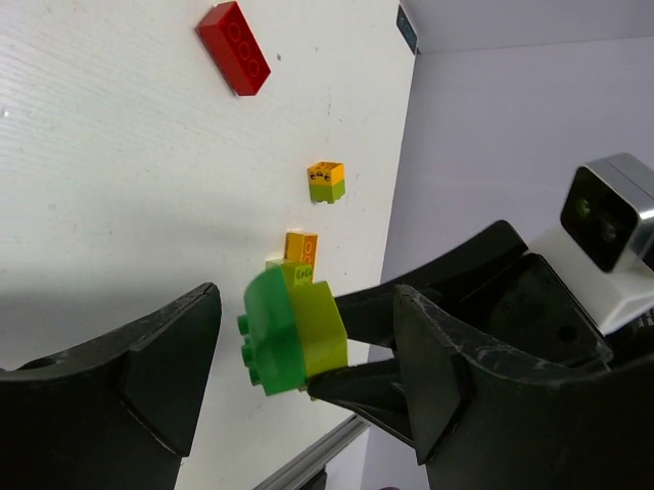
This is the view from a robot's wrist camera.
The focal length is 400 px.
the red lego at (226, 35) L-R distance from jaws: Left 6.7 centimetres
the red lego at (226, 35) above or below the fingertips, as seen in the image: Above
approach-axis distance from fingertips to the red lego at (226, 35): 23.5 centimetres
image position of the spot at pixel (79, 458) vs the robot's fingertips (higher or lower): Lower
